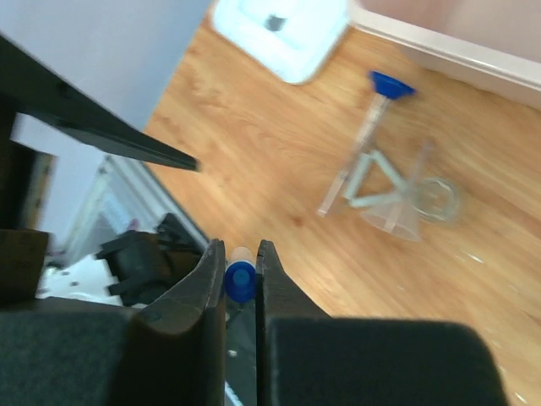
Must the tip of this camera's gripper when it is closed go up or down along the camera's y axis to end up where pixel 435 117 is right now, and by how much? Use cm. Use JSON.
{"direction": "up", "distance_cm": 10.8}

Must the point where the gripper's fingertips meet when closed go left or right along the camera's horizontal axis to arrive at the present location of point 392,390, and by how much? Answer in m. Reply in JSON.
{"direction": "right", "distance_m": 0.020}

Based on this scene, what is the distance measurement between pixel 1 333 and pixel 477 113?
41.5cm

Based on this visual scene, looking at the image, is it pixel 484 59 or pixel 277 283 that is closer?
pixel 277 283

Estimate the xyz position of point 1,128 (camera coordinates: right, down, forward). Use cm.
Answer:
(-12.1, -3.4, 15.8)

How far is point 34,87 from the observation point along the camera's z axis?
15.0 cm

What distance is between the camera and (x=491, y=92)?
35.8 cm

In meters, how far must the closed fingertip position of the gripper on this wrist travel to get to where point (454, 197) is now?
0.22

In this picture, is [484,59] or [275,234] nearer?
[484,59]

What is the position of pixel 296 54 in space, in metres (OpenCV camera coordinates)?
(0.033, -0.193, 0.473)

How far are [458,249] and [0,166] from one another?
1.231 ft

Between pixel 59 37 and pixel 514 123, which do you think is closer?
pixel 514 123

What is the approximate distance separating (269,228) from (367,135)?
0.17 m

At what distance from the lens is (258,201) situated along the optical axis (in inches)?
19.55

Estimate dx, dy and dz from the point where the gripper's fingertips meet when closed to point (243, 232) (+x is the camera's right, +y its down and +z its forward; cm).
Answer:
(-2.9, 2.2, 35.8)

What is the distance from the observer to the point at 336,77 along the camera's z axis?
447 mm

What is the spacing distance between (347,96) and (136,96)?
1.317 feet

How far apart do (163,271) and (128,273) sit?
0.04 m

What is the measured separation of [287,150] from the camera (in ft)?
1.57

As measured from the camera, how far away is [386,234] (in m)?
0.40

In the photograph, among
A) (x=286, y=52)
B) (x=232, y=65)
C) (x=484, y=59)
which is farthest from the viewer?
(x=232, y=65)

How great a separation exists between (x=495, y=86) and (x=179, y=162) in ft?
0.99

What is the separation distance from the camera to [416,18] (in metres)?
0.35

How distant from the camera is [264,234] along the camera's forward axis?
488 mm

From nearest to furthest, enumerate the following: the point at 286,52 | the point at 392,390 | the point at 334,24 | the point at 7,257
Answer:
the point at 392,390
the point at 7,257
the point at 334,24
the point at 286,52

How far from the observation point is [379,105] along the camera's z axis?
41.4 centimetres

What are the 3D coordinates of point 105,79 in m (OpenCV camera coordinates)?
(-0.275, -0.206, 0.593)
